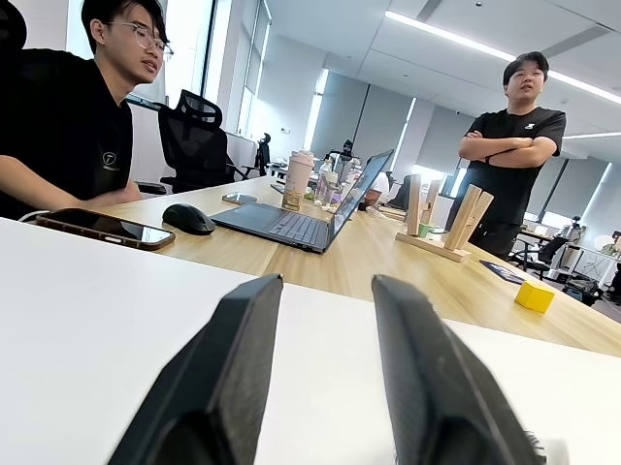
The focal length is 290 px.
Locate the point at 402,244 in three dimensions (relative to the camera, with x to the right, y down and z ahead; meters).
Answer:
(0.236, -0.022, 0.811)

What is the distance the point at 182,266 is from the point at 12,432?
0.20 metres

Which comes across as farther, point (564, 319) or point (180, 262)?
point (564, 319)

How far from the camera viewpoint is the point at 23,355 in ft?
0.55

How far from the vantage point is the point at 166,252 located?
0.37m

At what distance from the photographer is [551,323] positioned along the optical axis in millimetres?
518

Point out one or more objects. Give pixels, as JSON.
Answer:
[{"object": "windows", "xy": [194, 38]}]

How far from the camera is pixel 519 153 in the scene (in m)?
1.17

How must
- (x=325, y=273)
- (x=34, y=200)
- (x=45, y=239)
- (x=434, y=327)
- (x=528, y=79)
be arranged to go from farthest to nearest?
1. (x=528, y=79)
2. (x=34, y=200)
3. (x=325, y=273)
4. (x=45, y=239)
5. (x=434, y=327)

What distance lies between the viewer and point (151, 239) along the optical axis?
363 mm

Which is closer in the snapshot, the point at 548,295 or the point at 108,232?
the point at 108,232

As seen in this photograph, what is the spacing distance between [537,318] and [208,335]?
0.62 meters

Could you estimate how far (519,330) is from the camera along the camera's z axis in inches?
17.69

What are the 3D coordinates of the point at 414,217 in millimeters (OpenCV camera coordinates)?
(293, -105, 880)

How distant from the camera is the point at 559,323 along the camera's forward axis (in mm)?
528

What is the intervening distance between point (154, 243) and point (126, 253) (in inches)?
1.87

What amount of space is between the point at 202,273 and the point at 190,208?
0.20 metres

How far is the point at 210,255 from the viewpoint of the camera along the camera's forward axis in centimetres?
39.1
